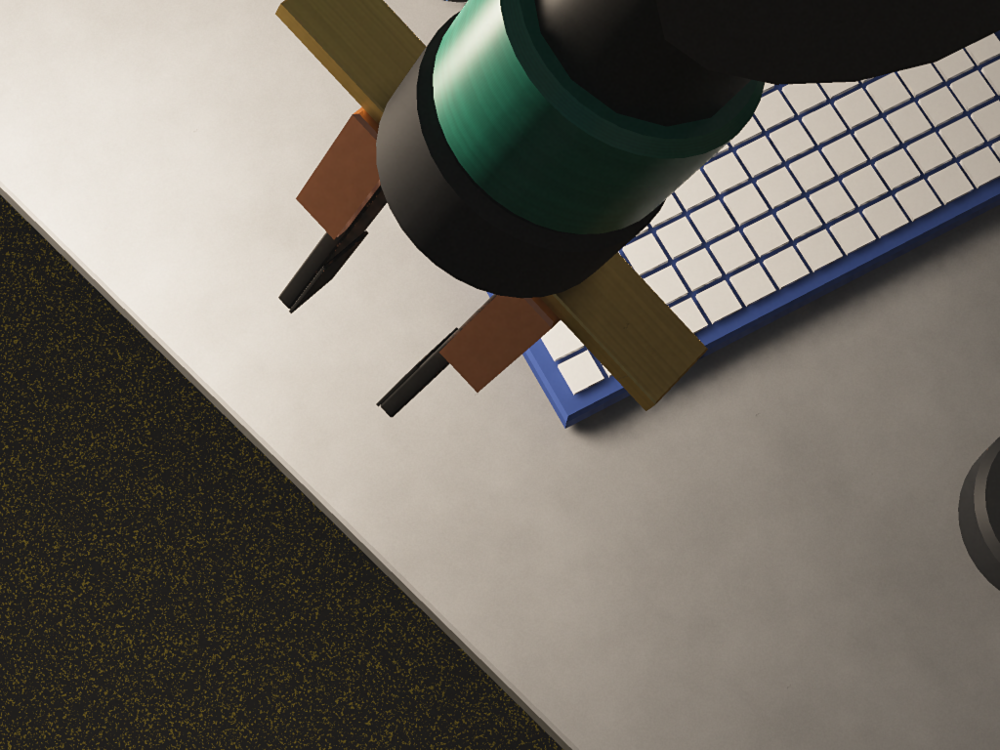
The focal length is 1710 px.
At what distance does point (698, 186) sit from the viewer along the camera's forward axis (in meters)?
0.839

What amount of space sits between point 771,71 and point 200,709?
4.741ft

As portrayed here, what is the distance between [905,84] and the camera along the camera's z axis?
86.2cm

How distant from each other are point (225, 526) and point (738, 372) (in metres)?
0.988

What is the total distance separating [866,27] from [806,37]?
0.010 m

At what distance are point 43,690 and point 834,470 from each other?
3.538 ft

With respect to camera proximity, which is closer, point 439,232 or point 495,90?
point 495,90

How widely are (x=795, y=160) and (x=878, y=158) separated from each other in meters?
0.041

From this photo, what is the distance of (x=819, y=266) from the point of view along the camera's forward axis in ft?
2.711

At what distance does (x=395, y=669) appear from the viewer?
1.677 m

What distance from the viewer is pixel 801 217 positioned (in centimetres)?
83.4

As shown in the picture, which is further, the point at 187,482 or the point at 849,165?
the point at 187,482

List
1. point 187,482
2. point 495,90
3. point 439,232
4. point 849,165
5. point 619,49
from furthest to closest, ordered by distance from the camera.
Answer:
point 187,482, point 849,165, point 439,232, point 495,90, point 619,49

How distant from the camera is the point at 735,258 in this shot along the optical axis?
82.7 cm

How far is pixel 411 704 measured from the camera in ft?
5.467

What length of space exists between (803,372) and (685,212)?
0.319 feet

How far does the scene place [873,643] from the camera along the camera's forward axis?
2.581 ft

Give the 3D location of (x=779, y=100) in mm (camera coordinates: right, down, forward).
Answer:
(140, -138, 855)

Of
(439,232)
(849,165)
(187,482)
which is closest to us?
(439,232)

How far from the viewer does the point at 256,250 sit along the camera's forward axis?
0.846 meters

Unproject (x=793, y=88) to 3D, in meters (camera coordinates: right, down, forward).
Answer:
(0.147, -0.144, 0.857)

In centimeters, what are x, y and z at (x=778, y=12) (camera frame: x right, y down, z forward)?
(4.7, -6.2, 29.1)

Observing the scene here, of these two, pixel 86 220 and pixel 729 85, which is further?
pixel 86 220
